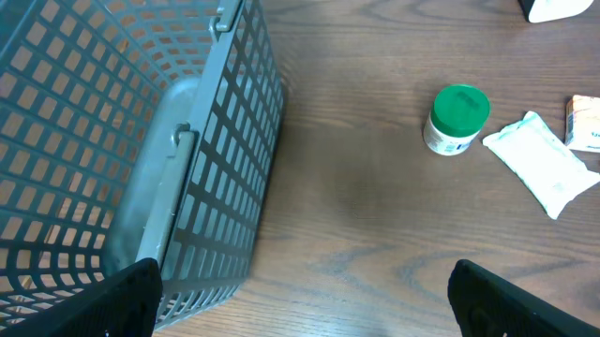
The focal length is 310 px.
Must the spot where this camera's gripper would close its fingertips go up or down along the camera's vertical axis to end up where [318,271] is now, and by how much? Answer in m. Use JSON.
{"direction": "down", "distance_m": 0.109}

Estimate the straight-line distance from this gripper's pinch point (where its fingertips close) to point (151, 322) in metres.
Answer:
0.050

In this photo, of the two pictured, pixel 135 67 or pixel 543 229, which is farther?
pixel 135 67

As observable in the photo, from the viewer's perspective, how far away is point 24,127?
347 mm

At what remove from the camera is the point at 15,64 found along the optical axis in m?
0.338

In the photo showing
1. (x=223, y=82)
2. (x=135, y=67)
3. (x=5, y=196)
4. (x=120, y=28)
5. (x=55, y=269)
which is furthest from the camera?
(x=135, y=67)

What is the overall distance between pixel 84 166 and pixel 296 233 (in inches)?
12.19

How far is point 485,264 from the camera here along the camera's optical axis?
0.382m

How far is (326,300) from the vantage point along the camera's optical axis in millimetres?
405

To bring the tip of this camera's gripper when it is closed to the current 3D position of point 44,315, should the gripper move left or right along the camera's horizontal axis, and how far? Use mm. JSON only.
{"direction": "left", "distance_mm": 53}

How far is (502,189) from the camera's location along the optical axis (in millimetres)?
409

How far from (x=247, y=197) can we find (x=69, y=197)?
0.249 metres

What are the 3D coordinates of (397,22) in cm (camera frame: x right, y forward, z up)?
(17.0, 54.3, 26.2)

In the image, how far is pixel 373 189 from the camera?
1.458 ft

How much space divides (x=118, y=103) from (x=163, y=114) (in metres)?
0.083

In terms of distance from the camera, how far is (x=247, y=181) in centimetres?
35.2

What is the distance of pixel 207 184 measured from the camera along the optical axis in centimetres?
23.6

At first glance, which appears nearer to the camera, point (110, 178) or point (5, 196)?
point (5, 196)

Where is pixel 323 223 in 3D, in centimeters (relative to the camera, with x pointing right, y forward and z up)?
(3.1, 44.2, -7.9)

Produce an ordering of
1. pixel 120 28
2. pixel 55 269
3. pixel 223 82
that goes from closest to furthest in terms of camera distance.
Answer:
pixel 223 82 < pixel 55 269 < pixel 120 28

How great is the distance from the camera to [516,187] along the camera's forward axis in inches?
15.99

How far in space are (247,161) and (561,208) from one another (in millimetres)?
396

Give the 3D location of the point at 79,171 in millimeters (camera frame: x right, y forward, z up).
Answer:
(-304, 410, -4)

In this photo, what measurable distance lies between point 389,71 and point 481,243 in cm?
29.9

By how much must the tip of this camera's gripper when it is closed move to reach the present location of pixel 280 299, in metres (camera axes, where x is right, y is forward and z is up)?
(-0.029, 0.321, -0.145)

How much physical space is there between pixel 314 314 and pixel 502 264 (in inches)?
9.74

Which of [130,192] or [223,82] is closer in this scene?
[223,82]
